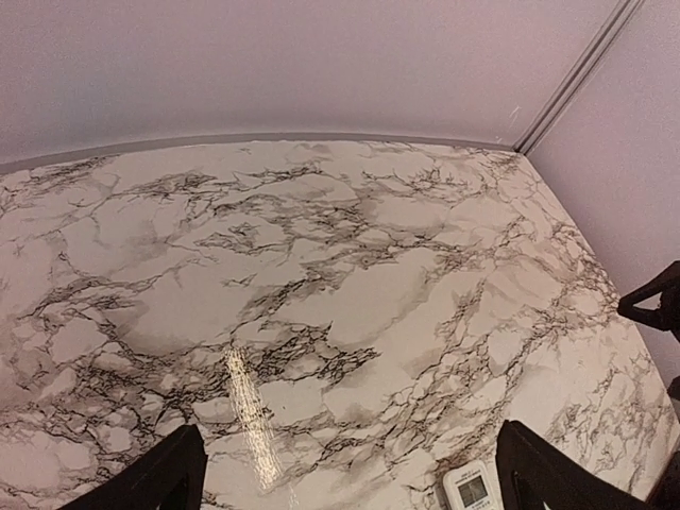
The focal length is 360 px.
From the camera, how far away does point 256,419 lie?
27.8cm

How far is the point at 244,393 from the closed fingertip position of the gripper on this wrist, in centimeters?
22.2

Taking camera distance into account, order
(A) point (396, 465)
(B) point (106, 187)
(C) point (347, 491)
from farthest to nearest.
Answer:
(B) point (106, 187) → (A) point (396, 465) → (C) point (347, 491)

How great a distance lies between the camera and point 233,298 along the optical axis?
335 mm

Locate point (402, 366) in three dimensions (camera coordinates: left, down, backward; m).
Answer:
(-0.056, 0.104, -0.350)

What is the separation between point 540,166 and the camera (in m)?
0.75

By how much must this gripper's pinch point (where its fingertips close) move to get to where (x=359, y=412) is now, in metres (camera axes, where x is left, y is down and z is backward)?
(-0.011, 0.084, -0.217)

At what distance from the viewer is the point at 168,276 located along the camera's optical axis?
32.2cm

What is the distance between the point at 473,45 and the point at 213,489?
66.9 centimetres

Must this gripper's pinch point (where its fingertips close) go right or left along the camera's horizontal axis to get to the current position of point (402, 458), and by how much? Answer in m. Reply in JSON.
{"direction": "right", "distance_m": 0.050}

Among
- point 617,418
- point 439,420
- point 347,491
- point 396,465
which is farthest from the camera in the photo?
point 617,418

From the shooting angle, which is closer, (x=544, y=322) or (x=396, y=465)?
(x=396, y=465)

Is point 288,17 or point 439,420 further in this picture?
point 288,17

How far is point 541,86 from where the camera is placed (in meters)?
0.62

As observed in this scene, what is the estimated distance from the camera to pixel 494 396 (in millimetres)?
362

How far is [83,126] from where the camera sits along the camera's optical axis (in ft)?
1.19

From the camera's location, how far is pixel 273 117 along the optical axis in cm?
48.9

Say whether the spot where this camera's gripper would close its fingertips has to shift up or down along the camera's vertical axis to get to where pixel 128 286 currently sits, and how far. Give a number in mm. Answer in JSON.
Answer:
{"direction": "up", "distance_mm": 30}

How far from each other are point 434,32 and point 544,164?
460 mm

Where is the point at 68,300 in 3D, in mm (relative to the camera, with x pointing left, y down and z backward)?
(265, 36, -271)

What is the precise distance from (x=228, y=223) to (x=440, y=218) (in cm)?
28.9

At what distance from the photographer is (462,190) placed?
55.8cm

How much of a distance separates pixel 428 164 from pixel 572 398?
0.42 meters

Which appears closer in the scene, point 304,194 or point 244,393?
point 244,393

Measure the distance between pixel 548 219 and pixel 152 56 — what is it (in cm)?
69.8

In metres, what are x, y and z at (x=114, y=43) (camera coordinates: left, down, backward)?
(0.266, -0.251, -0.298)

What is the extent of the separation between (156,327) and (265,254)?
0.14 metres
